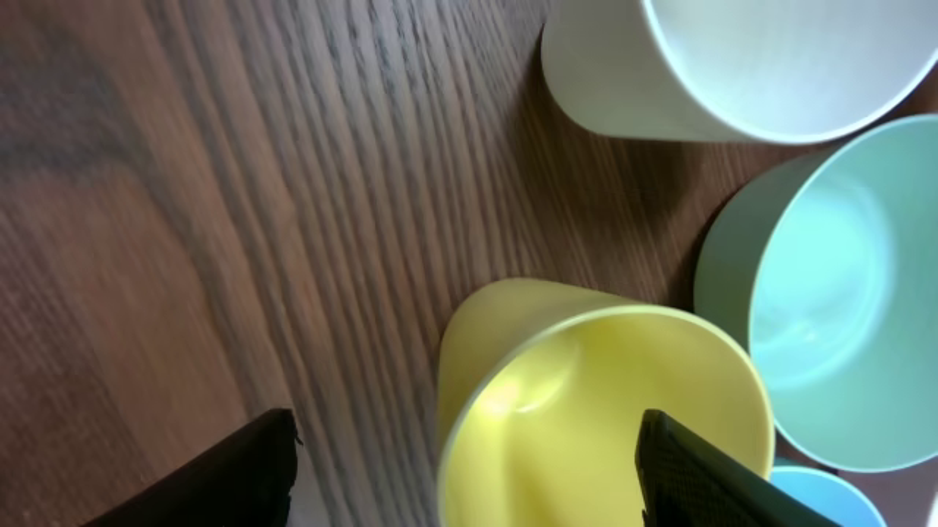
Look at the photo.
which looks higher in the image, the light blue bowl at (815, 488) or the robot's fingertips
the robot's fingertips
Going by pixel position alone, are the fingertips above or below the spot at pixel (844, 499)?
above
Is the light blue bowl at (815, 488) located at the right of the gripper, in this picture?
yes
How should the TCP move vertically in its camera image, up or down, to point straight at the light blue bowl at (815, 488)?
down
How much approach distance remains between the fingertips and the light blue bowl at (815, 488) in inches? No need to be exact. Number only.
2
